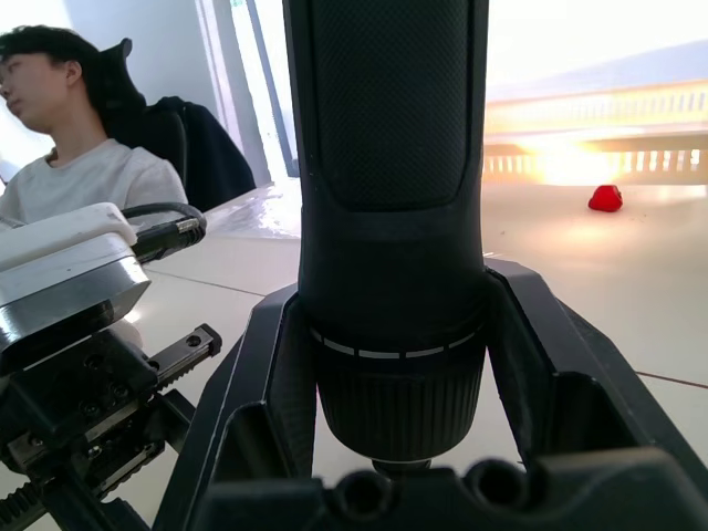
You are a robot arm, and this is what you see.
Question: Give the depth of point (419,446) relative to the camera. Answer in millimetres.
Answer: 89

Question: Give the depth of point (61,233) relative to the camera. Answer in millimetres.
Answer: 107

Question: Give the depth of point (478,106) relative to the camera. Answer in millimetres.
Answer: 68

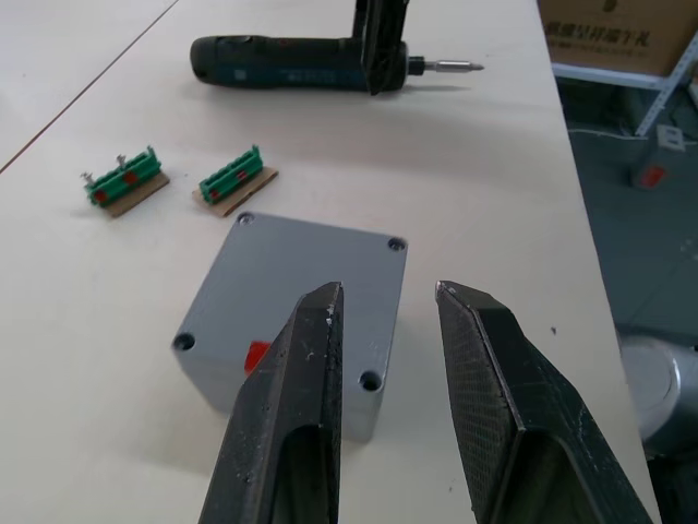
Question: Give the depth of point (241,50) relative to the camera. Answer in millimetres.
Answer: 316

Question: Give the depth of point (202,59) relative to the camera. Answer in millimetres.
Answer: 324

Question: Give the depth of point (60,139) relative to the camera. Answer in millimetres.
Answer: 298

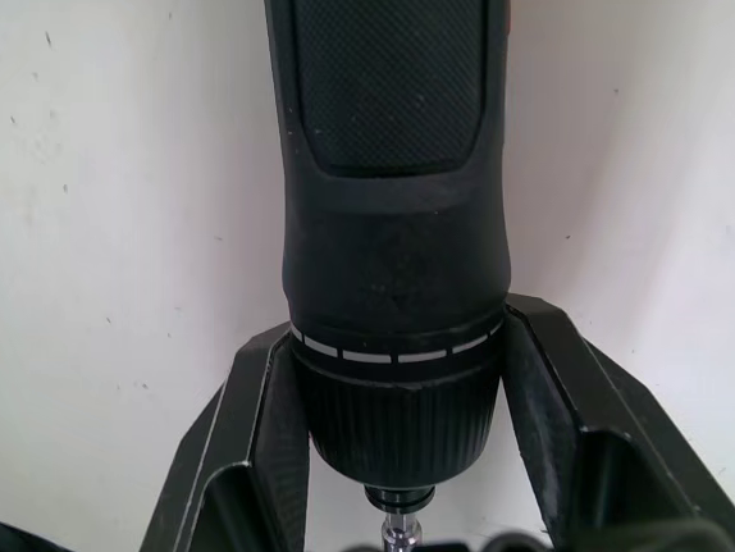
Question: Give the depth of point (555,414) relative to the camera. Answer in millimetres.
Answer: 66

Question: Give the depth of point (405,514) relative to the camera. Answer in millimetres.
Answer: 97

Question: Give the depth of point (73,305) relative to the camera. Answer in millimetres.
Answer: 132

